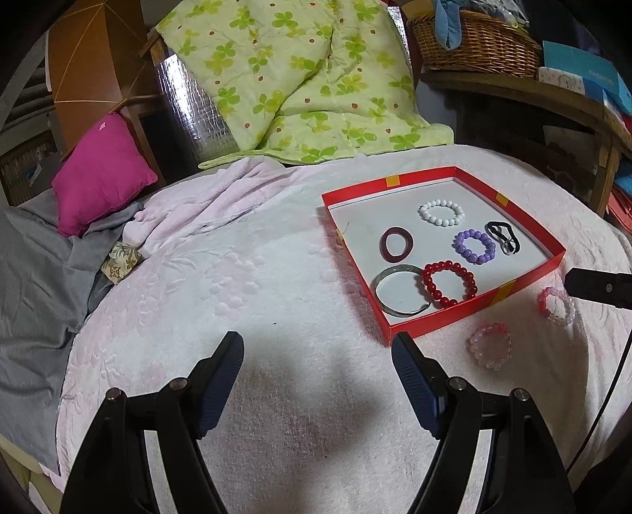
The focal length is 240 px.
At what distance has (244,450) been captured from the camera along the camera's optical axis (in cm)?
15.4

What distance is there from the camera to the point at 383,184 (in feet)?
1.245

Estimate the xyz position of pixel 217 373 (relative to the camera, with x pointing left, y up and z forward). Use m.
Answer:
(0.036, -0.038, 0.079)

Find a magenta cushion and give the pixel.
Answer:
[101, 174]

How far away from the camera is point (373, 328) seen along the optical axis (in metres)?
0.219

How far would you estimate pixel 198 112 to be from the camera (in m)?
0.747

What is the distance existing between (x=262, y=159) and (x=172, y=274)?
37.2 centimetres

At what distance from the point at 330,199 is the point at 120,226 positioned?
0.587 m

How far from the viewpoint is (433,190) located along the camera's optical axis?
1.189ft

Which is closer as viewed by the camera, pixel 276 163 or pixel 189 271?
pixel 189 271

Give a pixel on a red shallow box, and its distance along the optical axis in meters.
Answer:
[474,307], 0.184 meters

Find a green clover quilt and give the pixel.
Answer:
[300, 75]

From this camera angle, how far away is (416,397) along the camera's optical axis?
0.082 meters

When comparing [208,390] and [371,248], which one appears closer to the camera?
[208,390]

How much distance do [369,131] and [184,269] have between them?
67.6 cm

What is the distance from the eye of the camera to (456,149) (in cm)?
54.6

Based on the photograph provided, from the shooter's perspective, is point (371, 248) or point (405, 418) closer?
point (405, 418)

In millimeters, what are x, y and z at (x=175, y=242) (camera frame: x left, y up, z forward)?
(316, 65, 482)

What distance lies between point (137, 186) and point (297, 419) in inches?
29.26

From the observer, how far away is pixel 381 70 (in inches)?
25.94

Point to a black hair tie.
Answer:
(503, 236)

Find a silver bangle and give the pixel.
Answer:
(399, 291)

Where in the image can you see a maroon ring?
[396,243]
